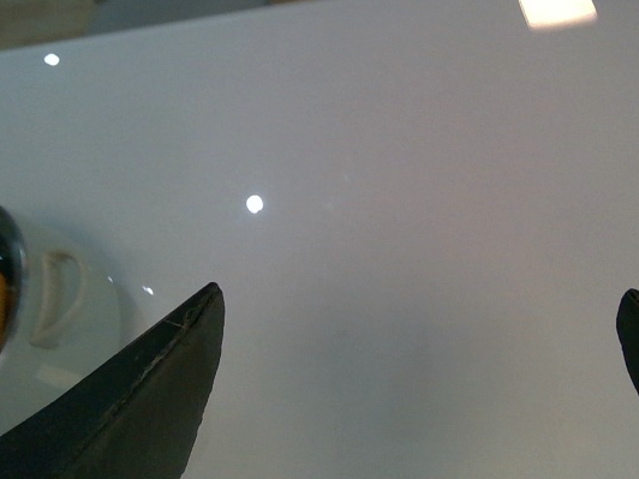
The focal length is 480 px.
fingertips to the pot @ [52, 300] along approach axis (centimetres)	19.1
the pot @ [52, 300] sideways distance from gripper (centimetres)	25.5 left
